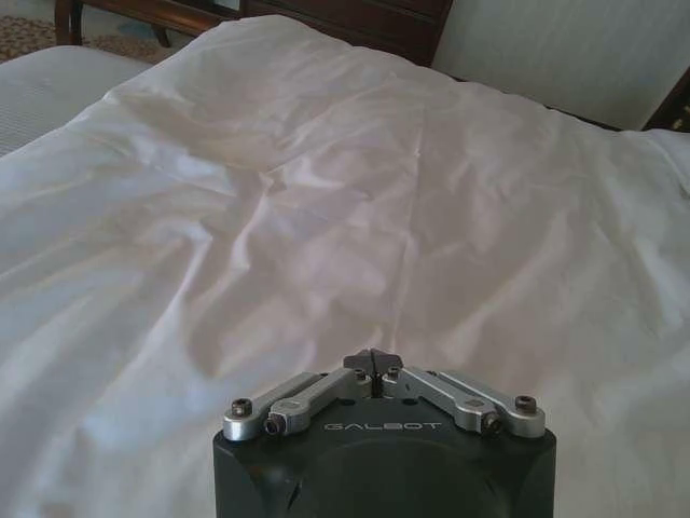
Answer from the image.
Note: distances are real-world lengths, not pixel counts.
| est. distance the spot at pixel column 399, row 285 to the spot at pixel column 649, row 101 | 318 cm. |
| the spot at pixel column 662, row 312 depth value | 54 cm. |
| the spot at pixel column 122, row 109 camera depth | 56 cm. |
| the spot at pixel column 399, row 285 distance to camera | 46 cm. |
